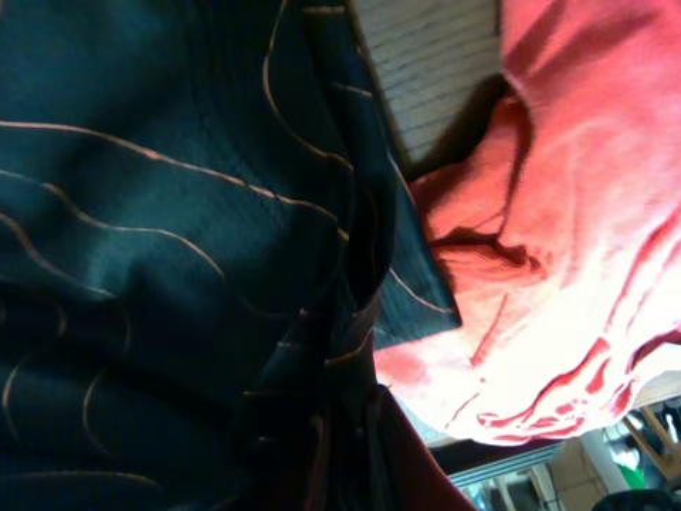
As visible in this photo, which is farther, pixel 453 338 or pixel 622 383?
pixel 622 383

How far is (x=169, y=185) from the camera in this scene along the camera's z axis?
0.352 feet

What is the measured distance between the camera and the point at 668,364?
26.0cm

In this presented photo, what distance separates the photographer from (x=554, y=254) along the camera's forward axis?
0.478ft

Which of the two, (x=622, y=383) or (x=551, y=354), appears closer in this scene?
(x=551, y=354)

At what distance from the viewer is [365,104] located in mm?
103

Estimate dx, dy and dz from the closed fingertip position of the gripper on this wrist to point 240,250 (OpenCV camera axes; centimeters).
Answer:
(-2.7, -3.6, 2.7)

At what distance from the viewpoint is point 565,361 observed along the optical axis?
0.24 metres

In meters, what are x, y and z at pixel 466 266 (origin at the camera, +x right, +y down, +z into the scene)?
(0.039, 0.003, 0.141)

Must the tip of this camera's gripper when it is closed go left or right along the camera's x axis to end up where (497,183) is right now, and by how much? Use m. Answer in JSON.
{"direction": "right", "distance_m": 0.040}

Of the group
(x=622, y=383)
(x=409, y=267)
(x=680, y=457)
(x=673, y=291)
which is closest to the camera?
(x=409, y=267)

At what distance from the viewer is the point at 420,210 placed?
0.13 m

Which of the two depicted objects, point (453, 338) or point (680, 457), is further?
point (680, 457)

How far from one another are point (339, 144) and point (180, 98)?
0.04 metres

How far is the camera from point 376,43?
97 millimetres

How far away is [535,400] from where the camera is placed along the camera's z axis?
300 mm

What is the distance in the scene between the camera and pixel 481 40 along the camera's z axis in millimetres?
102

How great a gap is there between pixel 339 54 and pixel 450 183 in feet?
0.15

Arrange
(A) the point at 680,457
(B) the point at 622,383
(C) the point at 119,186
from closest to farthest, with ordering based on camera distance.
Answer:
(C) the point at 119,186 < (B) the point at 622,383 < (A) the point at 680,457

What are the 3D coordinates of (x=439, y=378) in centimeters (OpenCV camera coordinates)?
(5.0, 6.2, 23.2)

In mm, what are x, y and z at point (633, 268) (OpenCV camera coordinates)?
(112, 5, 174)

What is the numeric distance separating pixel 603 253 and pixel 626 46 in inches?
3.30

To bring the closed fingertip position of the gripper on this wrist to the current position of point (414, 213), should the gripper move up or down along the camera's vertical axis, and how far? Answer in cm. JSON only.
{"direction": "up", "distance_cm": 4.6}

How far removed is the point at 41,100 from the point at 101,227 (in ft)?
0.11

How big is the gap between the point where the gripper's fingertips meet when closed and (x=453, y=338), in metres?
0.12

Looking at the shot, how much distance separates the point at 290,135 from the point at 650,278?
0.530ft

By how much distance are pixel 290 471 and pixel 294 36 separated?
7.8 centimetres
